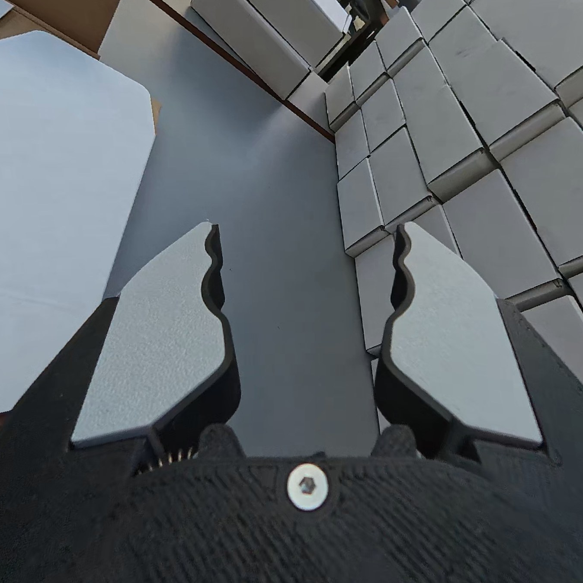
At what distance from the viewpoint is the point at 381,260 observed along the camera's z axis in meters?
0.337

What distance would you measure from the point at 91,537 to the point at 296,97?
0.508 m

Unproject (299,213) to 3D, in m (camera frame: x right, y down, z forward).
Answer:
(0.010, -0.083, 0.345)

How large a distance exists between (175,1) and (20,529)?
48.2 centimetres

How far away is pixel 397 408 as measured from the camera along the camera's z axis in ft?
0.248

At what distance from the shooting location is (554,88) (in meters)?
0.224

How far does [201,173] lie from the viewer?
278 mm

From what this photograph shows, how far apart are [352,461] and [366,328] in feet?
0.908

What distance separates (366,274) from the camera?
0.347m

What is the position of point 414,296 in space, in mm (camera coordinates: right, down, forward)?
(32, 0, 90)

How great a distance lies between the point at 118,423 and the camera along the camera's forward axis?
67 mm

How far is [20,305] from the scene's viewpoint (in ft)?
0.535

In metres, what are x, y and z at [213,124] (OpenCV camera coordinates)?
(-0.072, -0.160, 0.313)

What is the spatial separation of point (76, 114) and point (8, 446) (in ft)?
0.736

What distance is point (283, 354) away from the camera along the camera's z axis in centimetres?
26.0

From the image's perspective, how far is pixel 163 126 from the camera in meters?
0.271

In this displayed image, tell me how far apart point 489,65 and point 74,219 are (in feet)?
1.140
